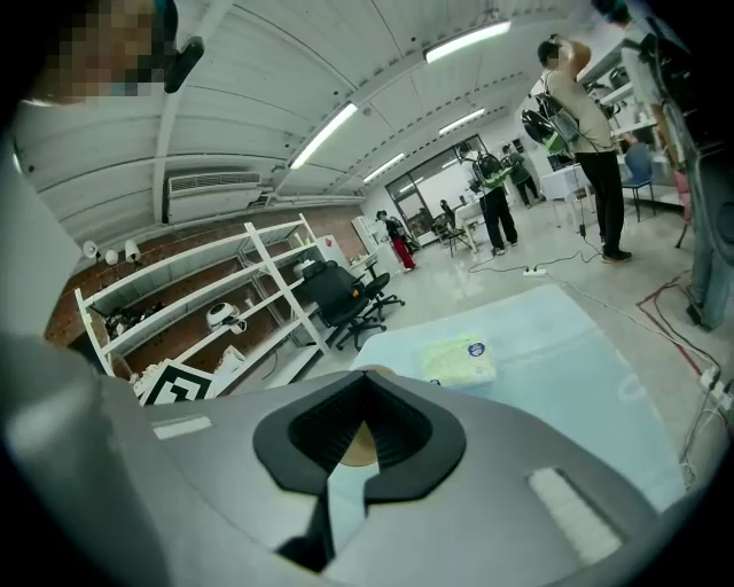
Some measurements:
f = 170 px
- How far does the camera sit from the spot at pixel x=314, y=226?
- The depth of the spot at pixel x=314, y=226 is 368.8 centimetres.
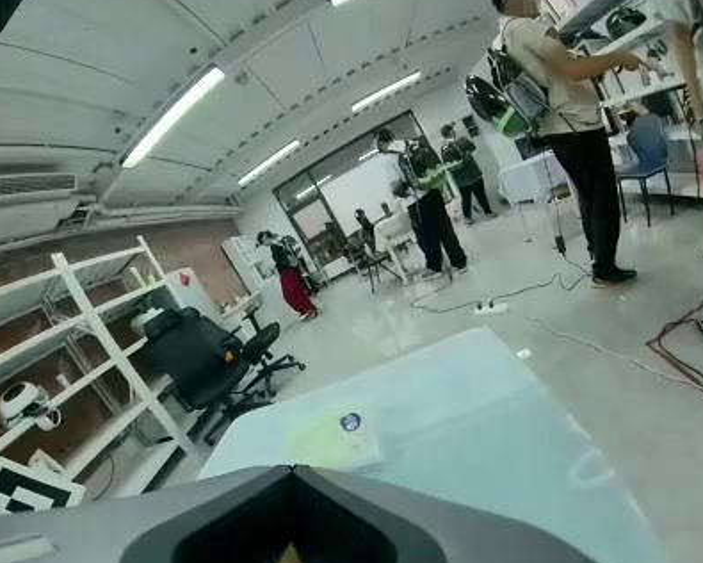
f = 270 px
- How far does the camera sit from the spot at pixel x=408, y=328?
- The depth of the spot at pixel x=408, y=328 is 212.6 centimetres.
